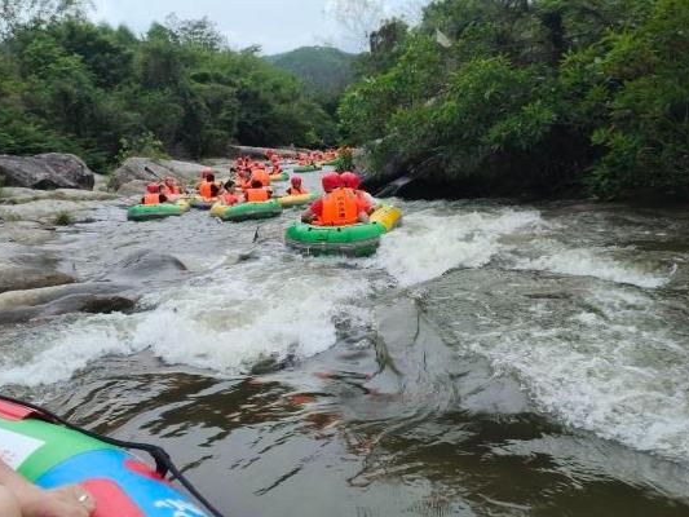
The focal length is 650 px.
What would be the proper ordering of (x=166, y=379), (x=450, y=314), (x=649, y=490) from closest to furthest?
(x=649, y=490), (x=166, y=379), (x=450, y=314)

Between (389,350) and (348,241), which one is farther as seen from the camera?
(348,241)

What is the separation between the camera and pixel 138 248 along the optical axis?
34.2 ft

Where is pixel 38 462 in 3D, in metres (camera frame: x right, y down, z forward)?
(-1.11, 0.74, 2.39)

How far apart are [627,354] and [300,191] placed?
11624 mm

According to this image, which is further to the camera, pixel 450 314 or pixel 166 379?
pixel 450 314

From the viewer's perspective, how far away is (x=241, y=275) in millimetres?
7611

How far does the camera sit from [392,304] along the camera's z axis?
599cm

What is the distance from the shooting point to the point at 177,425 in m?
3.76

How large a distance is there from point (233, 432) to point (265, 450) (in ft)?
1.01

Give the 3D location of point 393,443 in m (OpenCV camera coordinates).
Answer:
(0.26, 0.96, 3.37)

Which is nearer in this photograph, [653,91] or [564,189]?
[653,91]

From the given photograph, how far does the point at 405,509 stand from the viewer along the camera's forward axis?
280 centimetres

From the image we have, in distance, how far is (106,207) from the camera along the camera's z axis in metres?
15.8

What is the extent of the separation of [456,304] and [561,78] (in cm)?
630

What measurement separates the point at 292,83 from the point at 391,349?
180 feet

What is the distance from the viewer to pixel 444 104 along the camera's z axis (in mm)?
12051

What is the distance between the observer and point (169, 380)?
4524mm

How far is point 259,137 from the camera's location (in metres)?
47.1

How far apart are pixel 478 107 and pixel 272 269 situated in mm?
5598

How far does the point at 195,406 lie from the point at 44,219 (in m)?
10.8

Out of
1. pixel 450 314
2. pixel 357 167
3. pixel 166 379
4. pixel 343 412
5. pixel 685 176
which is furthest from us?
pixel 357 167

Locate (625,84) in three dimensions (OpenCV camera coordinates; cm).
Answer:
(373, -231, 855)
